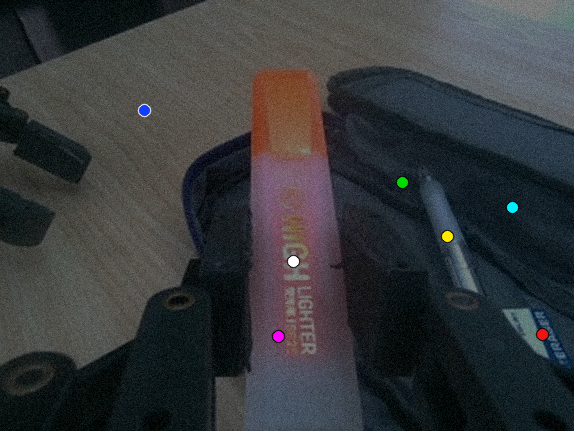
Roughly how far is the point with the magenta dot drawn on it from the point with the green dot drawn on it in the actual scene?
About 17.5 centimeters.
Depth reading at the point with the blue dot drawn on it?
It's about 30.3 centimeters away.
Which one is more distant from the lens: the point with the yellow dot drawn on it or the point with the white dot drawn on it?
The point with the yellow dot drawn on it lies farther out.
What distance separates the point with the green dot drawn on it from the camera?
I'd estimate 23.0 centimeters.
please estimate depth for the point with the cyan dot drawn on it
About 20.0 centimeters from the camera.
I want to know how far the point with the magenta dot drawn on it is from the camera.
The depth is 7.4 centimeters.
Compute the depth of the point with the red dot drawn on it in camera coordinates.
I'd estimate 16.6 centimeters.
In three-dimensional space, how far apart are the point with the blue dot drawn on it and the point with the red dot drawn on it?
Close to 29.0 centimeters.
